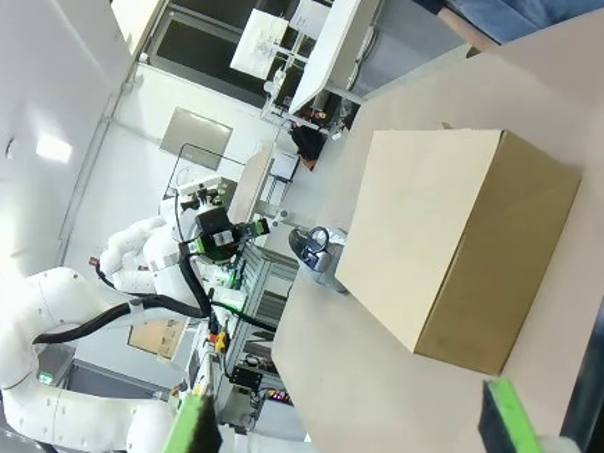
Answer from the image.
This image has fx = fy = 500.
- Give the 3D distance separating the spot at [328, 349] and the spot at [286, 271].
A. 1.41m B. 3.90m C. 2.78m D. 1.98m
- D
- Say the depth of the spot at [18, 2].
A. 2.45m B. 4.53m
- A
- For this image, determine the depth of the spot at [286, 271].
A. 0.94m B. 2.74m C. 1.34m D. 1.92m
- B
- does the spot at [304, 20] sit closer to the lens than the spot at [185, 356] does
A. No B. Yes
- A
